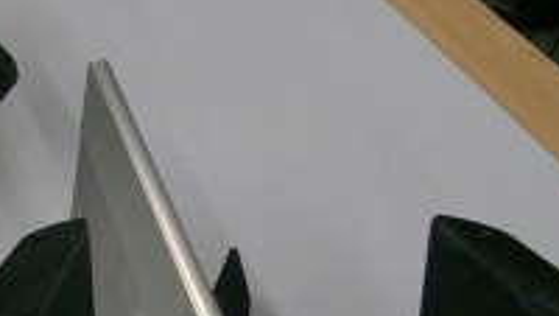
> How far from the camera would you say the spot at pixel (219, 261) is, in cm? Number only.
32.0
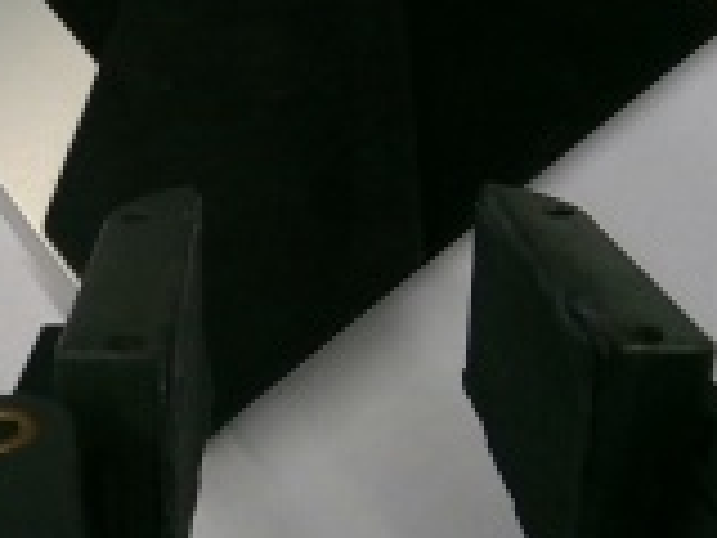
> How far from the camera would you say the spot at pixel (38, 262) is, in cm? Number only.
17.6
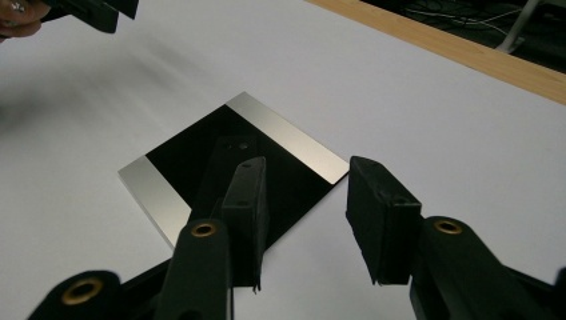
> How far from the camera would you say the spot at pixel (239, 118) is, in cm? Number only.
31.6
